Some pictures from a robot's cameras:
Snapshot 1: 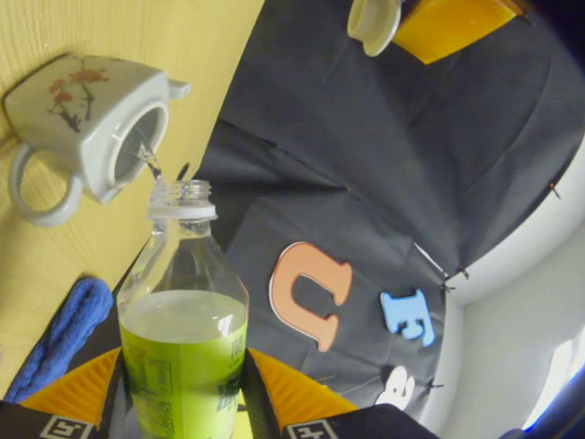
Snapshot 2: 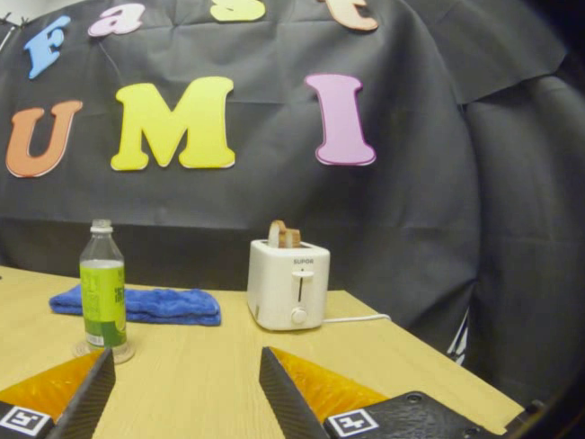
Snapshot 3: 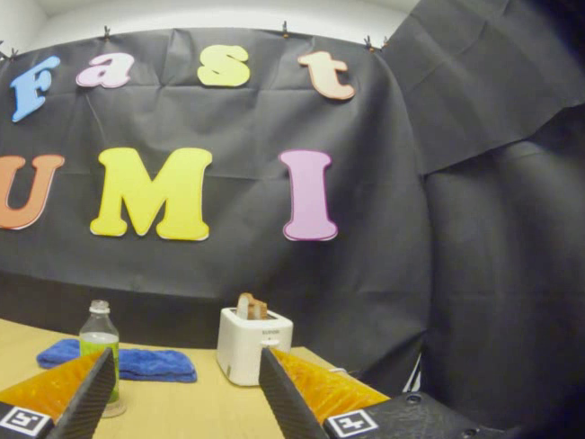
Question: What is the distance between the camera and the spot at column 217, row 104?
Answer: It's about 90.1 cm away.

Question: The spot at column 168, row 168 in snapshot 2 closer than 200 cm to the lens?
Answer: yep

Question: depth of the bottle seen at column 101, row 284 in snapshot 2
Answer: The bottle seen at column 101, row 284 in snapshot 2 sits about 30.0 cm away.

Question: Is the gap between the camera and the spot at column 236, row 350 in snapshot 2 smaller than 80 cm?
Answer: yep

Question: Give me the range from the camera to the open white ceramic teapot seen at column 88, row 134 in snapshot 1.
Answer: 7.2 cm from the camera.

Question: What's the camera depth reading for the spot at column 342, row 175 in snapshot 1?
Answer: 108.6 cm, roughly.

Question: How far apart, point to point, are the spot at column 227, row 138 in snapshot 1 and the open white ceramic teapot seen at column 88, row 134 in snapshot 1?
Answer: 93.9 cm

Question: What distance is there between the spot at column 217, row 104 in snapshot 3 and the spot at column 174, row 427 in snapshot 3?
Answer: They're about 101.9 cm apart.

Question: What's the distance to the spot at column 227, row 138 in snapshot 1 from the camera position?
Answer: Its depth is about 95.3 cm.

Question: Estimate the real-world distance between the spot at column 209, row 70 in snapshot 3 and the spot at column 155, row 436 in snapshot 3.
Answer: Around 125.0 cm, point to point.

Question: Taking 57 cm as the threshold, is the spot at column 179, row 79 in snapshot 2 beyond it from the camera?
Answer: yep

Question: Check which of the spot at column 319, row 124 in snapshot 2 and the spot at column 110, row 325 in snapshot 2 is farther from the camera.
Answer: That's the spot at column 319, row 124 in snapshot 2.

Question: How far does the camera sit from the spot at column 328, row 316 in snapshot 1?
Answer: Looks like 83.8 cm.

